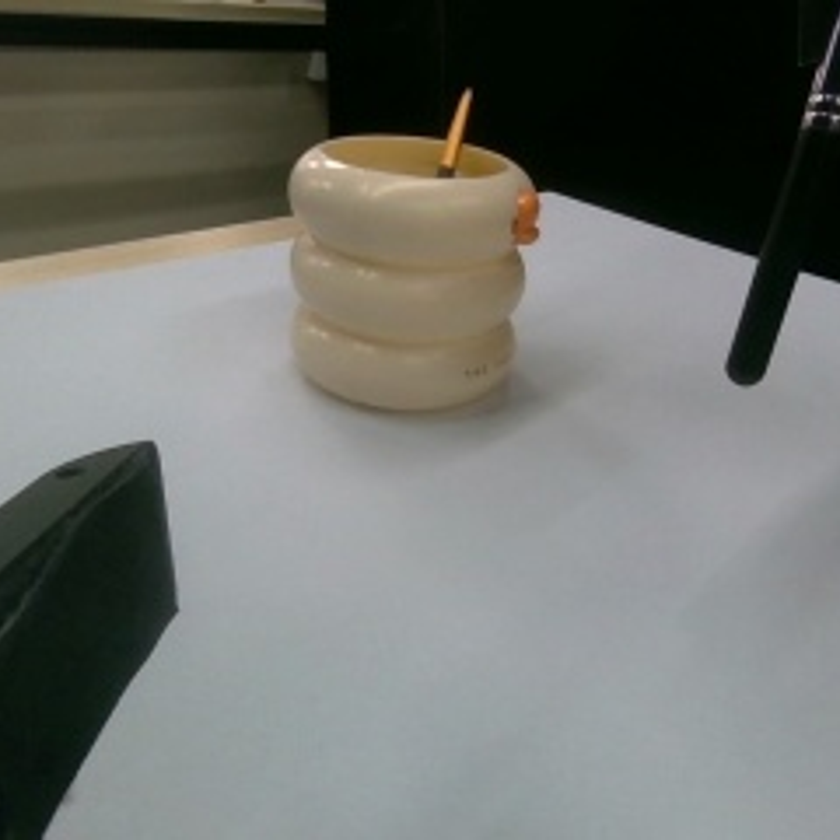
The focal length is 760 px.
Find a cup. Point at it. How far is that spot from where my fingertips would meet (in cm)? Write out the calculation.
Where the fingertips would meet: at (512, 471), depth ~ 11.4 cm
Cup: at (407, 267), depth ~ 29.5 cm
Forward = object depth - fingertip depth = 29.5 - 11.4 = 18.1 cm
Right of the fingertips ~ -2.5 cm
Down from the fingertips ~ -6.7 cm
Straight-line distance = sqrt(forward**2 + right**2 + down**2) = sqrt(18.1**2 + (-2.5)**2 + (-6.7)**2) = 19.5 cm
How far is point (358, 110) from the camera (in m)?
1.44
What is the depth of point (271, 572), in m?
0.24
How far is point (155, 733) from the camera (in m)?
0.18
